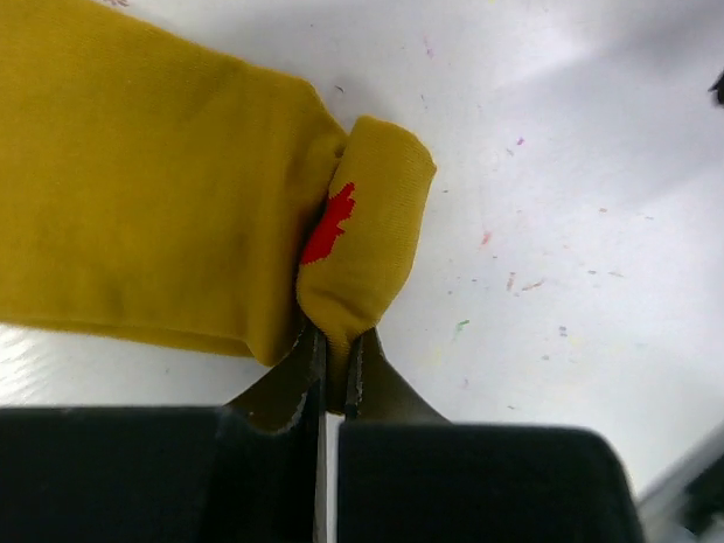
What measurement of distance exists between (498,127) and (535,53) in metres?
0.033

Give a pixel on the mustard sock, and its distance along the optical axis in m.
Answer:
[145, 190], 0.128 m

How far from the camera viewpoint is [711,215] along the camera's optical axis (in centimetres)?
26.4

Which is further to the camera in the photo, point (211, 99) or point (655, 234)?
point (655, 234)

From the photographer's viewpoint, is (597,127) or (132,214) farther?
(597,127)

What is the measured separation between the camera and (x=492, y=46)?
169 millimetres

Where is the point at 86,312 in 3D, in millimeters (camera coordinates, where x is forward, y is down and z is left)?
(128, 12, 78)

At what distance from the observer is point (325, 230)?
13.1 cm

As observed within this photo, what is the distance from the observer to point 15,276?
0.392 ft

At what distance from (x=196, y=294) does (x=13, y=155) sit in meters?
0.058

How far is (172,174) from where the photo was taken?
130mm

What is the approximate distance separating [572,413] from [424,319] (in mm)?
129

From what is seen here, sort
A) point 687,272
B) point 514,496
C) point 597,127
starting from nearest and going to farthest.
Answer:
point 514,496 → point 597,127 → point 687,272

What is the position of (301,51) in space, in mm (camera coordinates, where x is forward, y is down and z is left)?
(141, -68, 19)

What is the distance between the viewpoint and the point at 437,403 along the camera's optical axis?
20.6cm

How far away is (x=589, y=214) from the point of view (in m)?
0.217

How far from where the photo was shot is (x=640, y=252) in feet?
0.797

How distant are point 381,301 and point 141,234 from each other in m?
0.071
